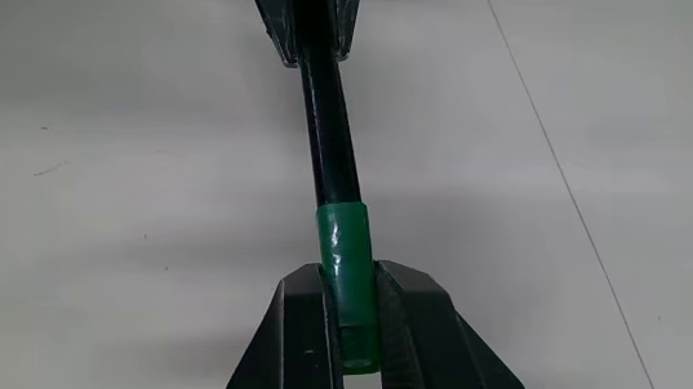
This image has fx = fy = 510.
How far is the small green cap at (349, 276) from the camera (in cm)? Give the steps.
Physical span ≈ 3.3 cm
Edges: (340, 202), (362, 373)
Span in the image = √((362 - 340)² + (373 - 202)²) = 172 px
Distance from the camera = focal length · physical span / span in the image = 510 · 3.3 / 172 = 9.8 cm
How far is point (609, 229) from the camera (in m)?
0.272
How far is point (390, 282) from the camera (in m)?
0.085
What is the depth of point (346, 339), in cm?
9.1
